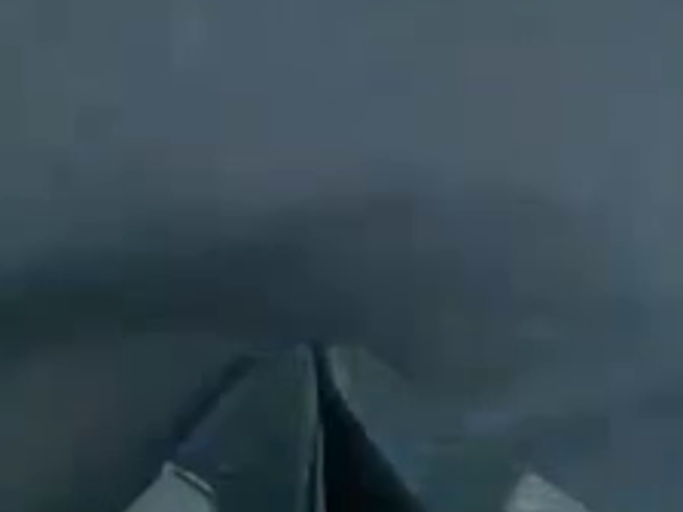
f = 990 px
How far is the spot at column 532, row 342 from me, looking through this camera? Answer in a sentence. Looking through the camera, the spot at column 532, row 342 is about 12.7 cm away.
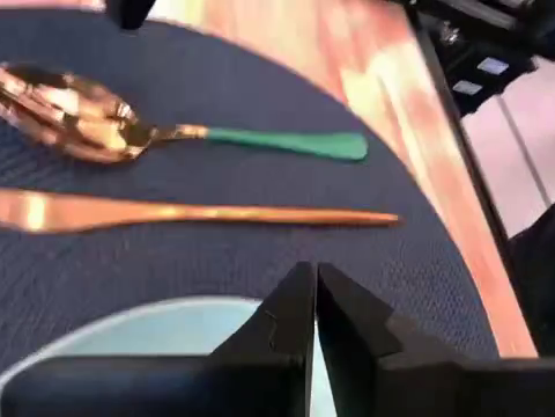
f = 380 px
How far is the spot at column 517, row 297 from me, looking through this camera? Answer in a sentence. Looking through the camera, the spot at column 517, row 297 is about 27.3 cm away.
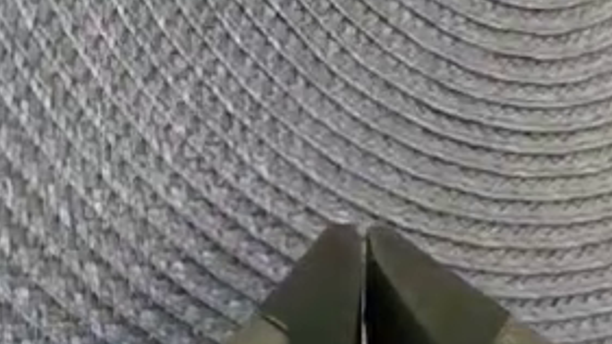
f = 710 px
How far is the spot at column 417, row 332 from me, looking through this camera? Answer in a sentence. Looking through the camera, the spot at column 417, row 332 is about 7.5 cm away.
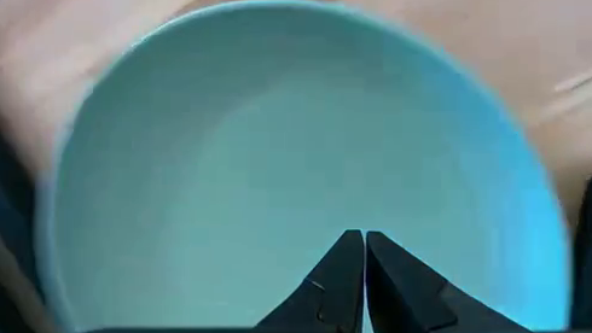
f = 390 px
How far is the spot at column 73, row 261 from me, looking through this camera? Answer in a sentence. Looking through the camera, the spot at column 73, row 261 is about 17.4 cm away.
